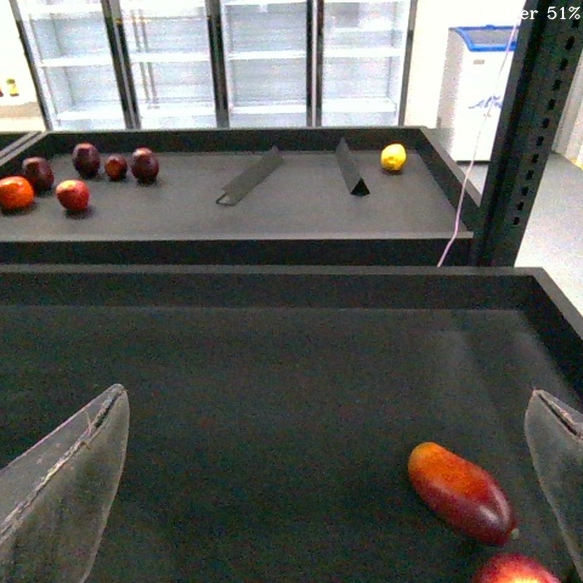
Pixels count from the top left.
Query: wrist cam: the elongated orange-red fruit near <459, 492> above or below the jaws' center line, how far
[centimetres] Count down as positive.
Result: +34
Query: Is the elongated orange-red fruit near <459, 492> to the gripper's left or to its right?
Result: right
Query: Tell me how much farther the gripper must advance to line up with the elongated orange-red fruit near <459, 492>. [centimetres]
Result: 24
